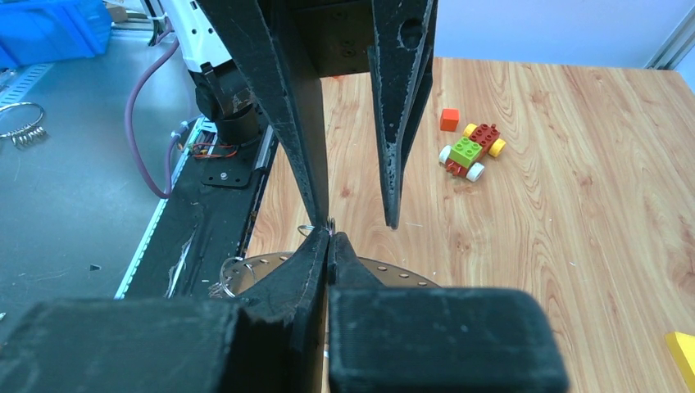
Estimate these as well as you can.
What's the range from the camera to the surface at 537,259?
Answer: 43.9 centimetres
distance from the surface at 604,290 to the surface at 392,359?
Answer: 50.4 centimetres
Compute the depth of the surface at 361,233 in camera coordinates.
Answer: 46.4 centimetres
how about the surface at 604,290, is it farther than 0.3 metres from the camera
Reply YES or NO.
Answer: YES
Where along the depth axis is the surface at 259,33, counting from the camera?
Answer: 11.3 centimetres
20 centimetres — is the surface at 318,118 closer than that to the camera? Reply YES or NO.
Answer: YES
